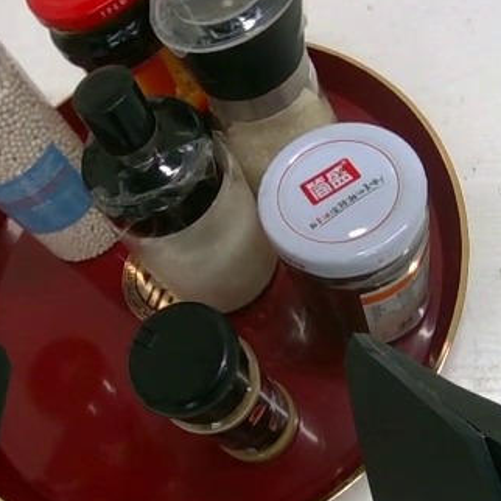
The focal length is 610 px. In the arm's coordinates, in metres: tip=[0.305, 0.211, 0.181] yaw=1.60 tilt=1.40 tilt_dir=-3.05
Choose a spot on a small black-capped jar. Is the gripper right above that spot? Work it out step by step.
Small black-capped jar: pixel (198, 375)
Spot straight below the gripper: (311, 475)
Error right in the image ≈ -0.014 m
Error up in the image ≈ 0.013 m
Image right, in the arm's axes = (cos(yaw), sin(yaw)) = (cos(1.60), sin(1.60)) = (-0.029, 1.000)
Image up, in the arm's axes = (-sin(yaw), cos(yaw)) = (-1.000, -0.029)
Move = error right × image right + error up × image up = -0.014 × (-0.029, 1.000) + 0.013 × (-1.000, -0.029) = (-0.013, -0.014) m
Goal = tip + move = (0.305, 0.211) + (-0.013, -0.014) = (0.292, 0.197) m
Distance to move = √((-0.013)² + (-0.014)²) = 0.019 m
Lined up (within 0.02 m)? 0.019 < 0.02, so yes
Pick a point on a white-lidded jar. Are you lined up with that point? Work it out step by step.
White-lidded jar: pixel (343, 196)
Spot straight below the gripper: (311, 475)
Error right in the image ≈ 0.041 m
Error up in the image ≈ 0.077 m
Image right, in the arm's axes = (cos(yaw), sin(yaw)) = (cos(1.60), sin(1.60)) = (-0.029, 1.000)
Image up, in the arm's axes = (-sin(yaw), cos(yaw)) = (-1.000, -0.029)
Move = error right × image right + error up × image up = 0.041 × (-0.029, 1.000) + 0.077 × (-1.000, -0.029) = (-0.078, 0.039) m
Goal = tip + move = (0.305, 0.211) + (-0.078, 0.039) = (0.227, 0.250) m
Distance to move = √((-0.078)² + 0.039²) = 0.087 m
Lined up (within 0.02 m)? 0.087 ≥ 0.02, so no
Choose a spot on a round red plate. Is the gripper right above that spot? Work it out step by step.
Round red plate: pixel (94, 470)
Spot straight below the gripper: (311, 475)
Error right in the image ≈ -0.111 m
Error up in the image ≈ 0.011 m
Image right, in the arm's axes = (cos(yaw), sin(yaw)) = (cos(1.60), sin(1.60)) = (-0.029, 1.000)
Image up, in the arm's axes = (-sin(yaw), cos(yaw)) = (-1.000, -0.029)
Move = error right × image right + error up × image up = -0.111 × (-0.029, 1.000) + 0.011 × (-1.000, -0.029) = (-0.008, -0.111) m
Goal = tip + move = (0.305, 0.211) + (-0.008, -0.111) = (0.297, 0.100) m
Distance to move = √((-0.008)² + (-0.111)²) = 0.111 m
Lined up (within 0.02 m)? 0.111 ≥ 0.02, so no
